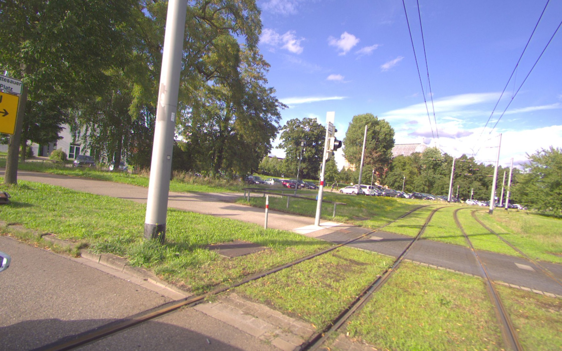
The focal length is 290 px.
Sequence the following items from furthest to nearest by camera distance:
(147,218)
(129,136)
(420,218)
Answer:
(129,136), (420,218), (147,218)

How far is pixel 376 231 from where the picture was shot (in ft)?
35.0

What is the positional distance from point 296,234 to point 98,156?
23026 mm

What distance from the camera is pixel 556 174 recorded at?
33856 millimetres

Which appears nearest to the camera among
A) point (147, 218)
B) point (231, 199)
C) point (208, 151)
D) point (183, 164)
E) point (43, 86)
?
point (147, 218)

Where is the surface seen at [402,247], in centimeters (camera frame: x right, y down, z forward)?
(345, 176, 826)

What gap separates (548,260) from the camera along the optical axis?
8691mm

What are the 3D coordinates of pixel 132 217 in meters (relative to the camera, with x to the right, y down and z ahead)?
(-3.58, 0.80, 6.92)

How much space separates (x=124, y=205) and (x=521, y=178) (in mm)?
48713

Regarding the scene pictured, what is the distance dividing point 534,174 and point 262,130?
3745 cm

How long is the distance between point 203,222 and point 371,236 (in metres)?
5.34

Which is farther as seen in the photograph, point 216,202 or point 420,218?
point 420,218

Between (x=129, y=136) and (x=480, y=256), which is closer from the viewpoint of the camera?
(x=480, y=256)

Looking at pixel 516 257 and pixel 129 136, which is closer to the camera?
pixel 516 257

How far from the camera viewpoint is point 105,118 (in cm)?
2207

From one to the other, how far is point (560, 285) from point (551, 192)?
124 feet

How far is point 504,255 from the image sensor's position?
8.72 m

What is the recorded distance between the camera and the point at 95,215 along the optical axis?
22.2 ft

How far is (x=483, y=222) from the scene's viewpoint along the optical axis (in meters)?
20.9

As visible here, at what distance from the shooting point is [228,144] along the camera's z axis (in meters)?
24.4

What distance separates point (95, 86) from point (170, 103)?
5.78 metres

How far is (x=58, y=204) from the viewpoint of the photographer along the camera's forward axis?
763 cm

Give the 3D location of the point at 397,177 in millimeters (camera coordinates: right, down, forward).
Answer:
(31486, -1528, 78879)
